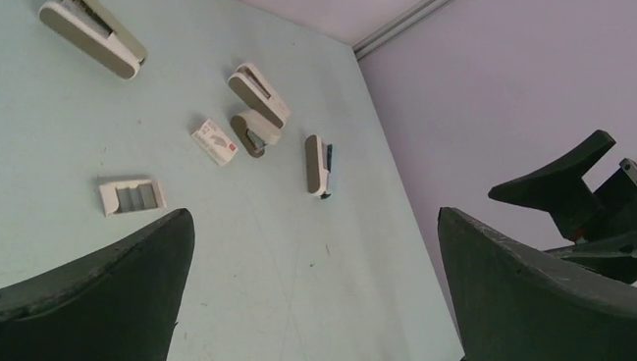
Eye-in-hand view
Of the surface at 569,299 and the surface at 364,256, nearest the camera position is the surface at 569,299.
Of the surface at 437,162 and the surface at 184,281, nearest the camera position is the surface at 184,281.
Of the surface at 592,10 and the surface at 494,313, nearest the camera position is the surface at 494,313.
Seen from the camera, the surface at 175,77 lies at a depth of 52.9 centimeters.
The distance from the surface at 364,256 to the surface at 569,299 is 63.9 centimeters.
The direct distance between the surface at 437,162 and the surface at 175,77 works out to 58.4 centimeters.
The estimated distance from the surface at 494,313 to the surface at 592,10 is 83.4 centimeters.
